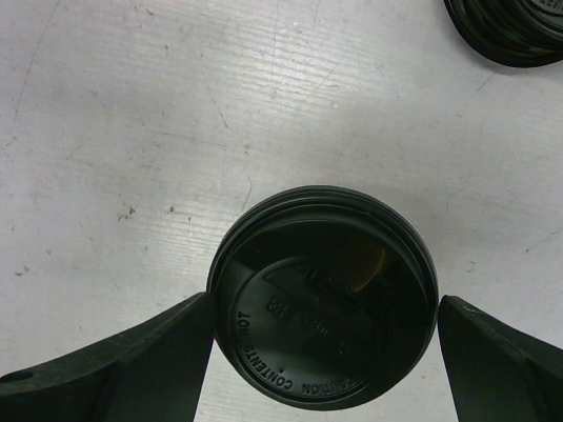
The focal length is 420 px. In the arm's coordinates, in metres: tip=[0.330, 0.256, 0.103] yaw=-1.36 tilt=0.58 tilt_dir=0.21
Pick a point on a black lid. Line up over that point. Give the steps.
Black lid: at (322, 281)
Going straight down, the gripper lands at: (325, 303)
Error right in the image ≈ -0.001 m
Error up in the image ≈ 0.010 m
Image right, in the arm's axes = (cos(yaw), sin(yaw)) = (cos(-1.36), sin(-1.36)) = (0.209, -0.978)
Image up, in the arm's axes = (-sin(yaw), cos(yaw)) = (0.978, 0.209)
Move = error right × image right + error up × image up = -0.001 × (0.209, -0.978) + 0.010 × (0.978, 0.209) = (0.010, 0.003) m
Goal = tip + move = (0.330, 0.256) + (0.010, 0.003) = (0.340, 0.259) m
Distance to move = √(0.010² + 0.003²) = 0.010 m
Already lined up (within 0.02 m)? 0.010 < 0.02, so yes
